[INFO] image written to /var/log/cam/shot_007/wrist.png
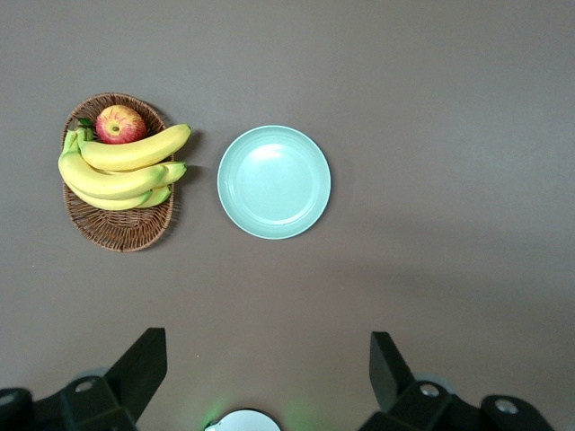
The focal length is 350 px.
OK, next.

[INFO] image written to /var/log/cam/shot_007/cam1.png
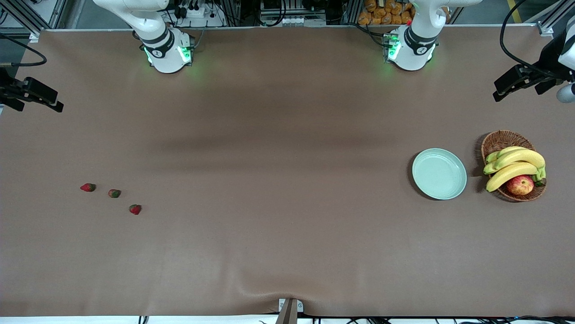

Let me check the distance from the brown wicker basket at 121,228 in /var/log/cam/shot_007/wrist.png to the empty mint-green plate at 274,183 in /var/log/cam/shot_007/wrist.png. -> ~30.4 centimeters
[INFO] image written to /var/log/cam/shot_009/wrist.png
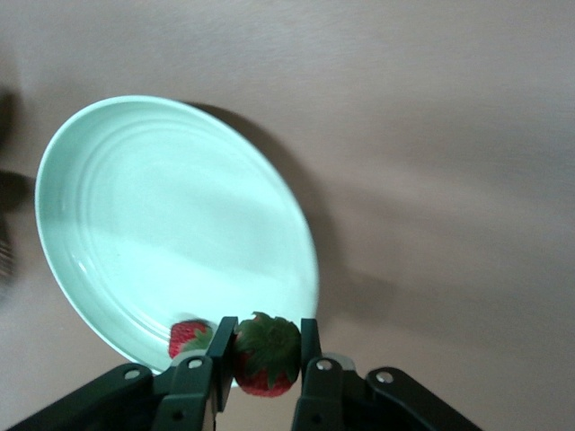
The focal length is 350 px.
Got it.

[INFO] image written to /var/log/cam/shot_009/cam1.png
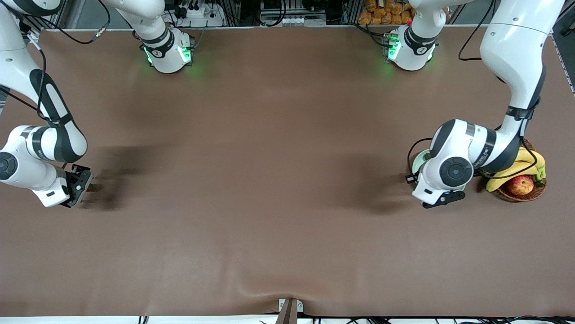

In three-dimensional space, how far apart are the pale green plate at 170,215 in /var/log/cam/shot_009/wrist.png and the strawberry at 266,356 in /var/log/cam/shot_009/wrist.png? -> ~13.2 centimeters
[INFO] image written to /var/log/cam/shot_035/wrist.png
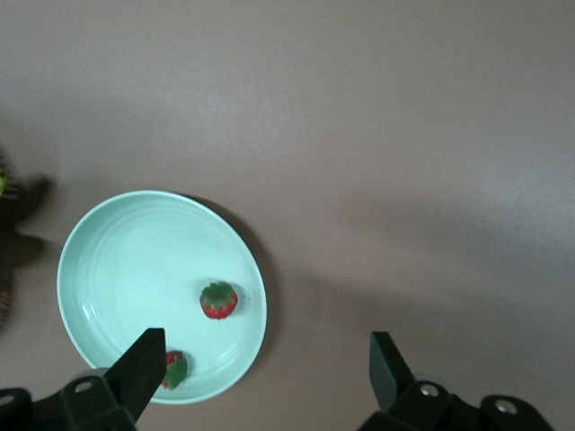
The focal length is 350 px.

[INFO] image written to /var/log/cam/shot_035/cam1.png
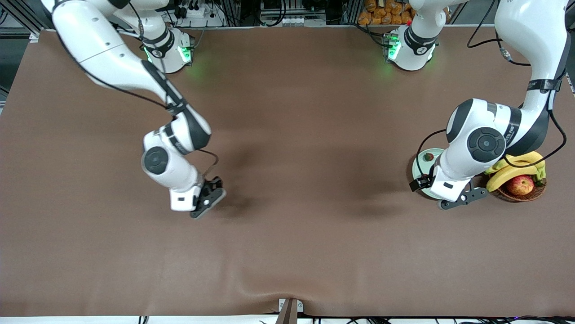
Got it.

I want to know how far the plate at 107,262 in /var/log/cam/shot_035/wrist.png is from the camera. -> ~33.2 centimeters
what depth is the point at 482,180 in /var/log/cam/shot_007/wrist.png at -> ~60.9 centimeters
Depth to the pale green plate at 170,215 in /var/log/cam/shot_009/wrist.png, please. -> ~23.1 centimeters
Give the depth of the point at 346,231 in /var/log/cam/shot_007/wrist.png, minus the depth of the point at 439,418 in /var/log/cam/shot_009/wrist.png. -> 54.8 centimeters
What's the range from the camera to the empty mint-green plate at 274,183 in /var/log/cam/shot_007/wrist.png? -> ~62.9 centimeters
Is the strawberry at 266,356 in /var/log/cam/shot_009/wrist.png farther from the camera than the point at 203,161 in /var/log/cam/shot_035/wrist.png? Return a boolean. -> False
